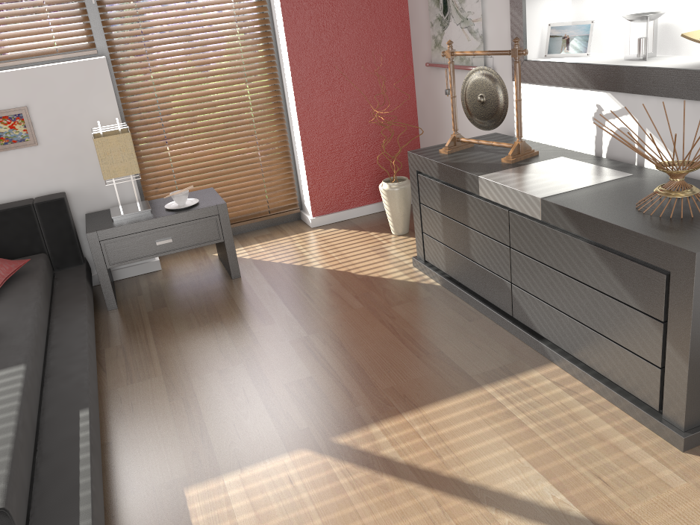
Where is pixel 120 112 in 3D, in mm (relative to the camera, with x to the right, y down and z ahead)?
(-1325, -868, 3809)

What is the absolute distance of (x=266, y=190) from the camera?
425 cm

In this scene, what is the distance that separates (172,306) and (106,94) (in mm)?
1184

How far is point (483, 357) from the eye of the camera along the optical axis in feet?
8.26

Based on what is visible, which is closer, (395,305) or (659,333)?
(659,333)

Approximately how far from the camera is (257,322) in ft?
9.97

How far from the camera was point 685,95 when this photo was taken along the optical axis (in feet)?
7.47

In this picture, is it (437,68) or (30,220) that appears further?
(437,68)

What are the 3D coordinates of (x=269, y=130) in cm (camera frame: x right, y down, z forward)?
(-50, -82, 412)

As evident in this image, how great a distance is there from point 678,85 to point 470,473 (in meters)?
1.50

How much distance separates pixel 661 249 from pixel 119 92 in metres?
3.06

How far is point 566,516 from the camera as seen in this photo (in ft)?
5.70

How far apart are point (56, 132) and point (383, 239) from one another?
186 centimetres

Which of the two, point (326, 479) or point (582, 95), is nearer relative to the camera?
point (326, 479)

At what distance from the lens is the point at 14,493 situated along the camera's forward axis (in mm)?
1655

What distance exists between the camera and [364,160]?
13.9 ft

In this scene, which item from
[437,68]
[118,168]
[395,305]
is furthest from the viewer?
[437,68]

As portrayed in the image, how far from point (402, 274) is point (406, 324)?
1.79 feet

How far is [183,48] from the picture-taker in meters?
3.79

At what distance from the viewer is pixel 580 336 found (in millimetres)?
2261

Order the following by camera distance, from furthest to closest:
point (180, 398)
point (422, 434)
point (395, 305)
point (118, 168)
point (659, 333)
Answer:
point (118, 168)
point (395, 305)
point (180, 398)
point (422, 434)
point (659, 333)

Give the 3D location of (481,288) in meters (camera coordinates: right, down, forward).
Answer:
(0.57, 0.11, 2.84)

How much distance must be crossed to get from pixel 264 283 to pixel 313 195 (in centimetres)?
92
